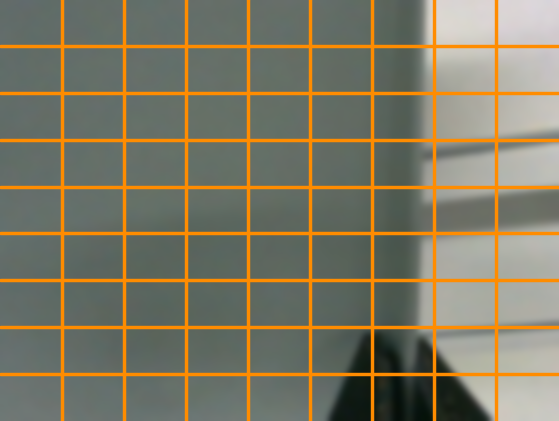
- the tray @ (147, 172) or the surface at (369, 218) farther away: tray @ (147, 172)
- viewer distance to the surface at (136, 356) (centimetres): 12
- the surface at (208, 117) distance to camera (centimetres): 14
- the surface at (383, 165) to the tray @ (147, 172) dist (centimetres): 6
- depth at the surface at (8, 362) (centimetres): 12
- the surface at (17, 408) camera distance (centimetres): 12
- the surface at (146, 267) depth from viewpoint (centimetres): 13
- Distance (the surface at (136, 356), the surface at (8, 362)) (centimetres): 3
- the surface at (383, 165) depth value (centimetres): 12
